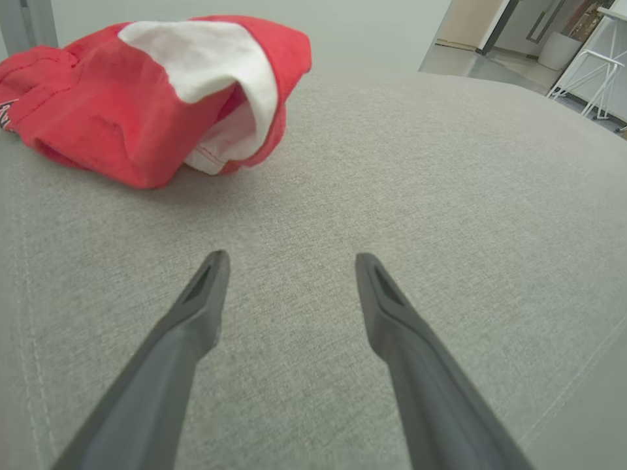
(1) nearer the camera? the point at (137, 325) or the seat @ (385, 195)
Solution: The point at (137, 325)
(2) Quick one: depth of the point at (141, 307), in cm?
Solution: 14.6 cm
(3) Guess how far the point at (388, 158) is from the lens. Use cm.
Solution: 29.3 cm
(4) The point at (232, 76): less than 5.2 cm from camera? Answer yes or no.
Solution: No
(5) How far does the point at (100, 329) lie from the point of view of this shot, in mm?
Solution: 138 mm
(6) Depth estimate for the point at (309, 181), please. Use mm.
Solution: 236 mm
